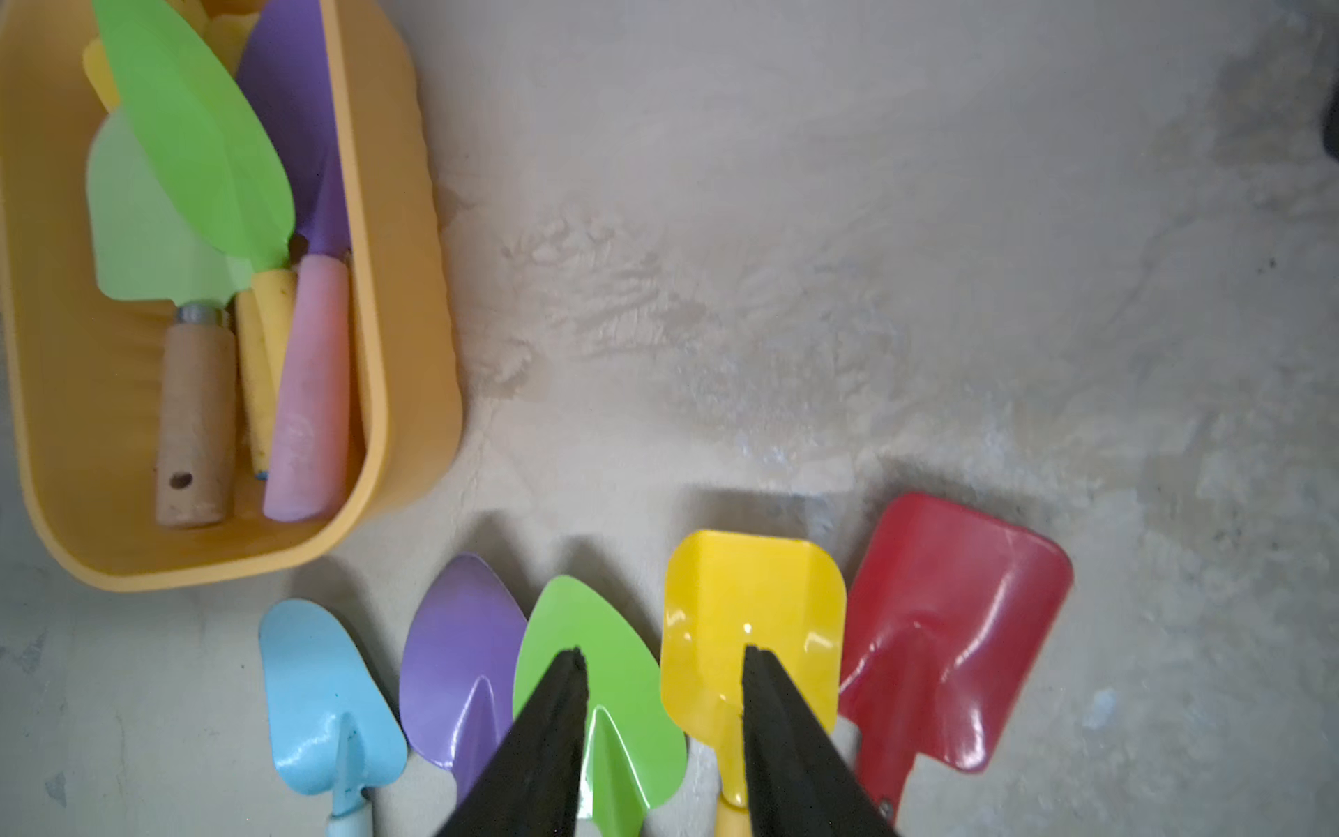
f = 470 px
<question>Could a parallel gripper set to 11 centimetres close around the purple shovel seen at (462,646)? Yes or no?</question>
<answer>Yes.</answer>
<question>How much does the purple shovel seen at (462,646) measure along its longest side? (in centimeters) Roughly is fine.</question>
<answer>10 centimetres.</answer>
